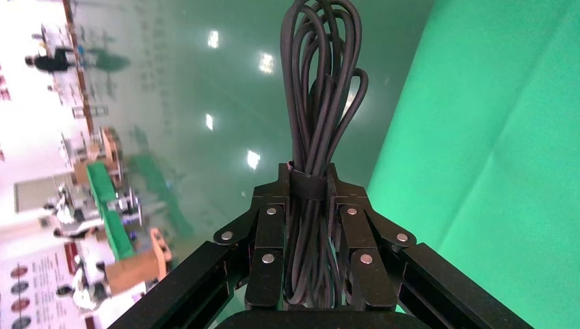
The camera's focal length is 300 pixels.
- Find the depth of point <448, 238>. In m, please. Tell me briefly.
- It's roughly 0.348 meters from the lens.
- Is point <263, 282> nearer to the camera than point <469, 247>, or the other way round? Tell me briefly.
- Point <263, 282> is in front.
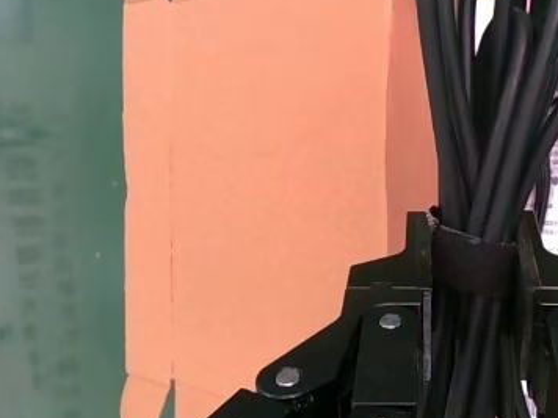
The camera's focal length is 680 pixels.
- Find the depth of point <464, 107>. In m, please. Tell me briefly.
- It's roughly 0.140 meters from the lens.
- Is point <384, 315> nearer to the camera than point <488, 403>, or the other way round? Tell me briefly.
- Point <384, 315> is in front.
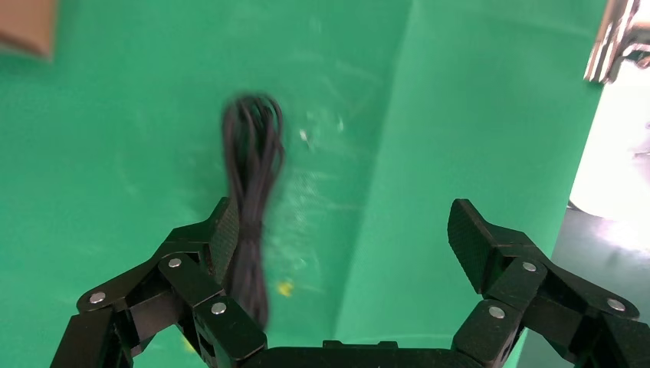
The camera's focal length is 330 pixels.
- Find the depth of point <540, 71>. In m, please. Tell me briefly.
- It's roughly 0.225 meters from the lens.
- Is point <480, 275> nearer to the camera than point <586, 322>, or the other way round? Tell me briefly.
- Point <586, 322> is in front.
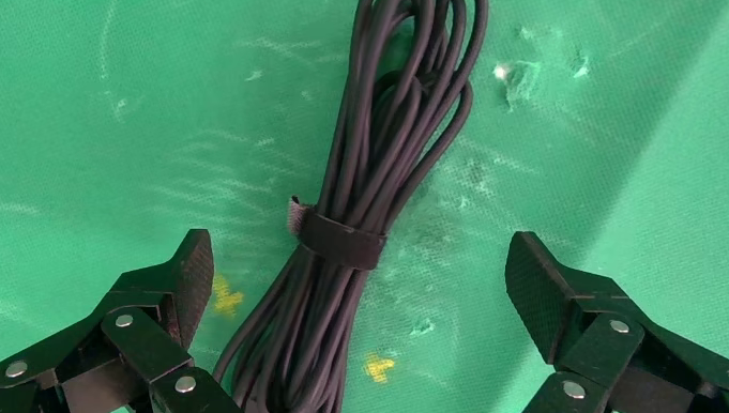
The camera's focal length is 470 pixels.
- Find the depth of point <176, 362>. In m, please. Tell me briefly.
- It's roughly 0.089 meters from the lens.
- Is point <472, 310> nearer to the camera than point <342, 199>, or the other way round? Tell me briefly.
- Point <342, 199> is in front.
